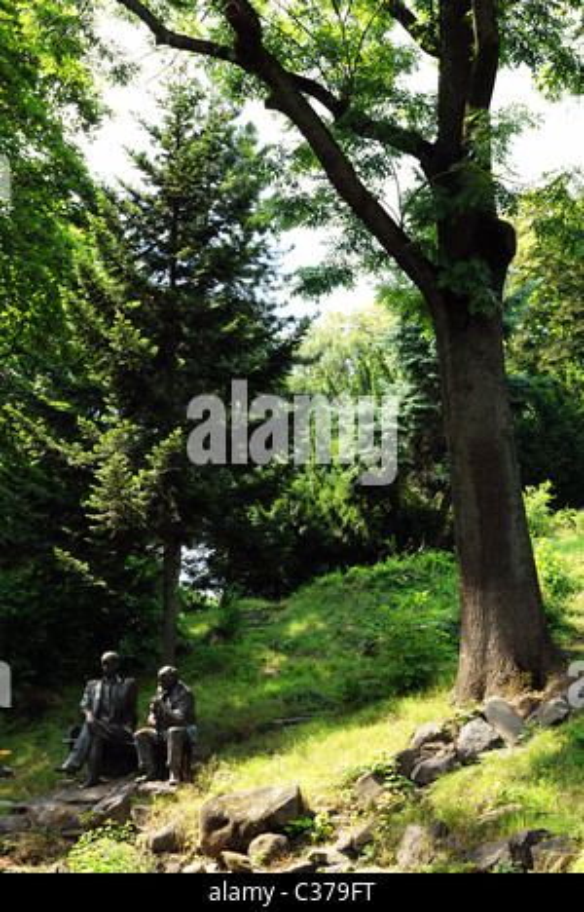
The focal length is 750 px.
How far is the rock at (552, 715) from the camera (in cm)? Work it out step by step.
Opposite edges: (532, 724), (566, 701)
Physical span ≈ 35.7 cm
Span in the image = √((566 - 532)² + (724 - 701)²) = 41 px
Distance = focal length · physical span / span in the image = 750 · 35.7 / 41 = 653.0 cm
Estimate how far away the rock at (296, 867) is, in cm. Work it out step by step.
Opposite edges: (281, 871), (315, 869)
Physical span ≈ 24.5 cm
Span in the image = √((315 - 281)² + (871 - 869)²) = 34 px
Distance = focal length · physical span / span in the image = 750 · 24.5 / 34 = 540.4 cm
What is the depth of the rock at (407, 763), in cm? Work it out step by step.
Opposite edges: (416, 748), (402, 776)
Physical span ≈ 27.1 cm
Span in the image = √((416 - 402)² + (776 - 748)²) = 31 px
Distance = focal length · physical span / span in the image = 750 · 27.1 / 31 = 655.6 cm
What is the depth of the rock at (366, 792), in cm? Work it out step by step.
Opposite edges: (355, 804), (379, 780)
Physical span ≈ 28.2 cm
Span in the image = √((379 - 355)² + (804 - 780)²) = 34 px
Distance = focal length · physical span / span in the image = 750 · 28.2 / 34 = 622.1 cm
